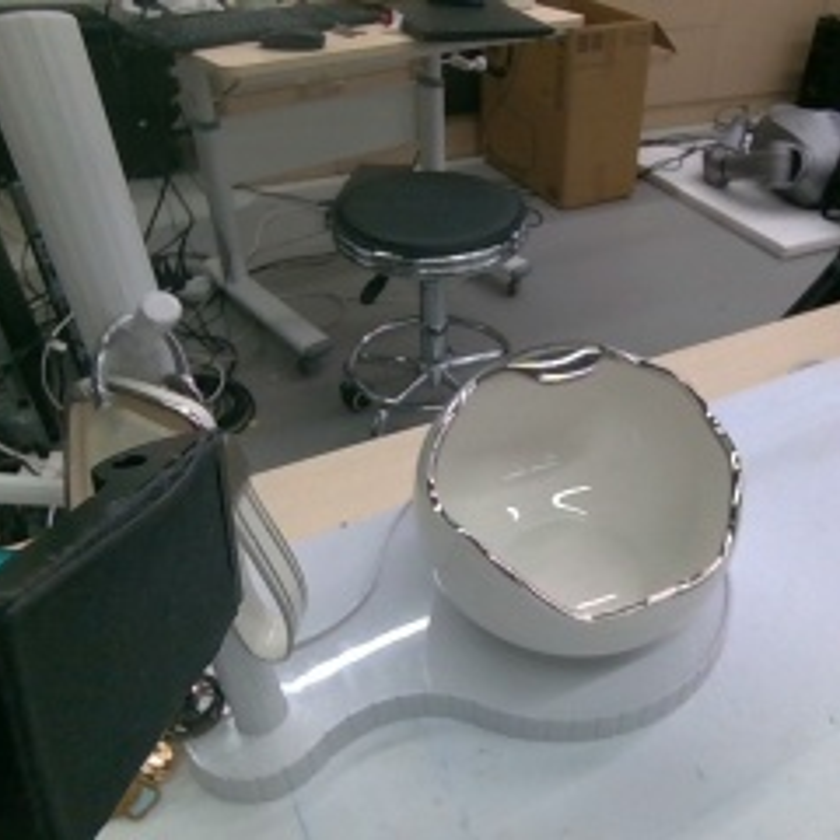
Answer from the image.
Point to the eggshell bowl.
582,495

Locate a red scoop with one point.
I can't tell, because I don't see any red scoop.

